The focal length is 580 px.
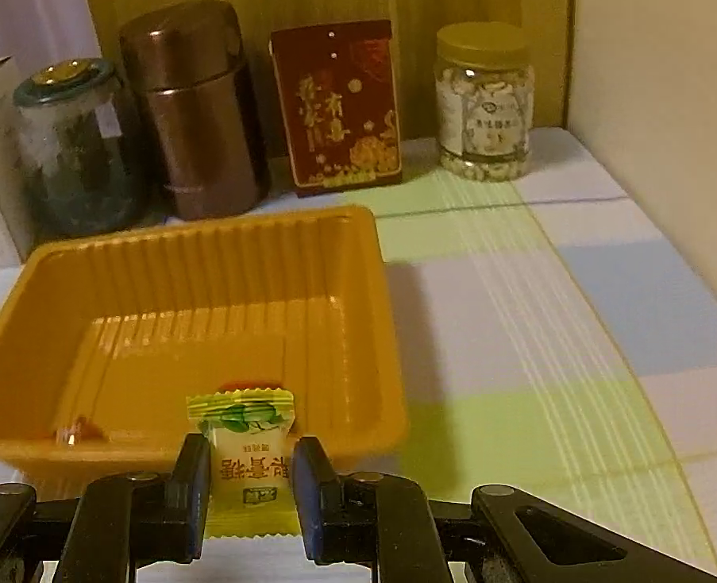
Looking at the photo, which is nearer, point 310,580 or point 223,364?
point 310,580

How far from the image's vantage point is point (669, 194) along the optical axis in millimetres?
492

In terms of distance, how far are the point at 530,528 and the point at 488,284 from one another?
39.0 cm

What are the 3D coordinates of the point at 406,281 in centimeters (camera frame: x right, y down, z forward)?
(3.9, -0.8, 47.3)

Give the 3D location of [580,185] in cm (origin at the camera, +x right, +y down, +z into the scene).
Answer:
(22.9, -10.7, 57.1)

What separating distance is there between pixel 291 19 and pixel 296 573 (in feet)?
1.634

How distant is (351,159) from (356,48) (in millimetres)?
109

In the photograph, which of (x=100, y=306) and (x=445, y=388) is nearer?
(x=445, y=388)

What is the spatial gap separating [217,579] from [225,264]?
23.7cm

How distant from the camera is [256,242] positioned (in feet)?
1.430

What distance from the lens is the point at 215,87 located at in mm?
488

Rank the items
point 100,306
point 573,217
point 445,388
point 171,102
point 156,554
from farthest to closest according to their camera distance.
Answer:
1. point 573,217
2. point 171,102
3. point 100,306
4. point 445,388
5. point 156,554

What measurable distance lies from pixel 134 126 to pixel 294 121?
15.2cm

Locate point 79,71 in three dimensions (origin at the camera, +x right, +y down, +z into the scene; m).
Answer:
(-0.247, -0.206, 0.472)

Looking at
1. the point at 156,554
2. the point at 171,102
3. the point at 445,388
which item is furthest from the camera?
the point at 171,102

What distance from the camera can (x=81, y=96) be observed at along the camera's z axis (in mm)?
459

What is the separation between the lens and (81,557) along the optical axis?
0.064 meters

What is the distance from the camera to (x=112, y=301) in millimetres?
449

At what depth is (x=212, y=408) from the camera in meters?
0.145

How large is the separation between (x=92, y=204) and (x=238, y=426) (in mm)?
448

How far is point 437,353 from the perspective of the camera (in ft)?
1.347

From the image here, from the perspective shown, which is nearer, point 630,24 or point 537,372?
point 537,372

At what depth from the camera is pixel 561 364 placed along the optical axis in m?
0.396
